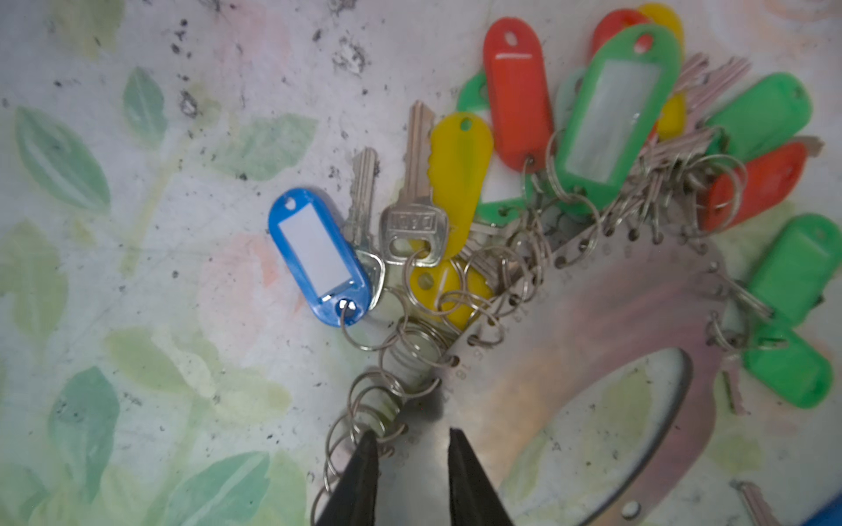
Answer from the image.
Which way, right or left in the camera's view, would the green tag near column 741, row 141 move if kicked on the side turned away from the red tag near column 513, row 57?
left
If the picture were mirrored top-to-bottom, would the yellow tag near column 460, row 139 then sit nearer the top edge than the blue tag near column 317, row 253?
no
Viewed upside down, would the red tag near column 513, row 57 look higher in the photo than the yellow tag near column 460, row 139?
no
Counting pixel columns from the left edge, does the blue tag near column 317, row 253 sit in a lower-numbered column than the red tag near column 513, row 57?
yes
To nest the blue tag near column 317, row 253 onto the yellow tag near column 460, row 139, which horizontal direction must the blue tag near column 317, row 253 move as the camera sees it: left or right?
right
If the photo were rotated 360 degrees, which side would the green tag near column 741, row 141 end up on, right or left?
right
